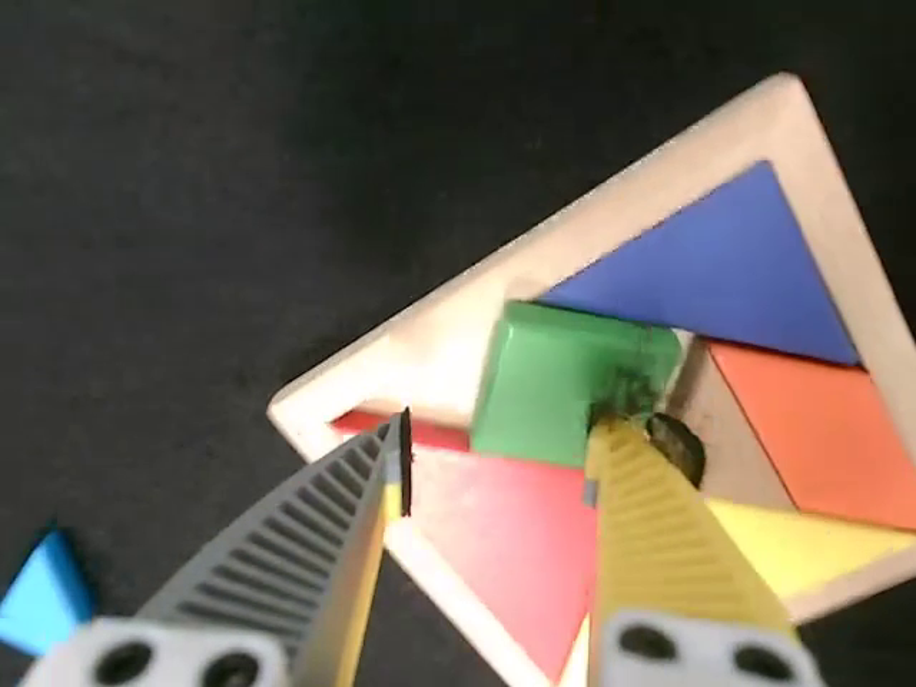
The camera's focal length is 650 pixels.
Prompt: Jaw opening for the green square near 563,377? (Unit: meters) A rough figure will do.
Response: It measures about 0.03 meters.

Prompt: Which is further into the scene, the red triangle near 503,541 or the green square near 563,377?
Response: My answer is the red triangle.

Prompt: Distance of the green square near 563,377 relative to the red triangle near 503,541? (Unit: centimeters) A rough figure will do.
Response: 5 centimeters or so.

